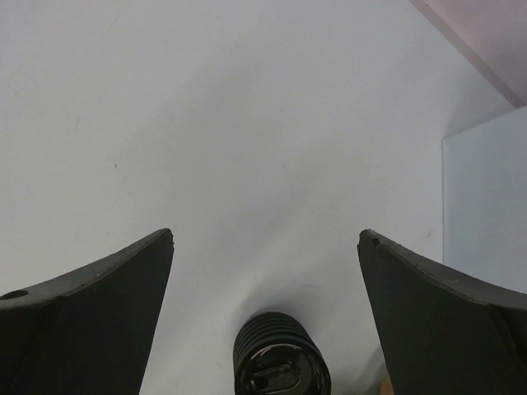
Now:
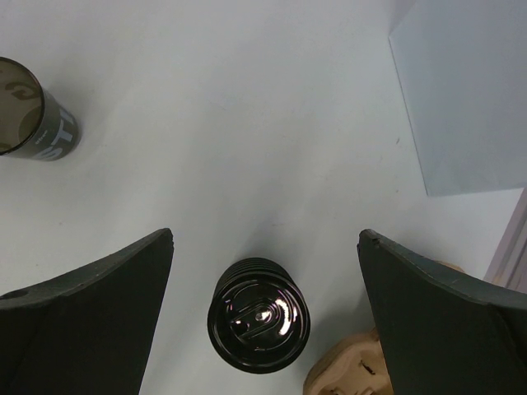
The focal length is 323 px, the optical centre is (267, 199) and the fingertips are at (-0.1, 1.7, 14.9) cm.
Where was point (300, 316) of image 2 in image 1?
[320, 375]
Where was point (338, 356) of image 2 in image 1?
out of view
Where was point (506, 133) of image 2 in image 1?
out of view
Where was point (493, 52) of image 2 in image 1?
out of view
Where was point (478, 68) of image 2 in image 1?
out of view
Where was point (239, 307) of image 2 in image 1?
[261, 364]
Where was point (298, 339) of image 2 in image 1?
out of view
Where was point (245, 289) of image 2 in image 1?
[269, 350]
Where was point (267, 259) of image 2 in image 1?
[283, 315]
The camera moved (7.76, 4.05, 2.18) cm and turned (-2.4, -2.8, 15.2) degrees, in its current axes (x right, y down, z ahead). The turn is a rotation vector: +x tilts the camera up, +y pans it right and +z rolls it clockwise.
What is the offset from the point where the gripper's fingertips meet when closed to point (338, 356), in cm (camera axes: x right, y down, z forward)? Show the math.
In image 1: out of view, so can't triangulate
Depth by eye ≈ 31.0 cm
Right of the camera ≈ 6.9 cm
Down from the camera ≈ 15.2 cm
From the fingertips = (right, down, depth) − fingertips = (6.9, 15.2, 31.0) − (-0.1, 1.7, 14.9) = (7.0, 13.5, 16.1) cm
Between the fingers? no
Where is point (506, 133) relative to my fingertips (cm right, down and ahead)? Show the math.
In image 1: out of view, so can't triangulate
Depth by eye ≈ 26.3 cm
Right of the camera ≈ 19.8 cm
Down from the camera ≈ -5.5 cm
From the fingertips = (right, down, depth) − fingertips = (19.8, -5.5, 26.3) − (-0.1, 1.7, 14.9) = (19.9, -7.2, 11.4) cm
Between the fingers? no
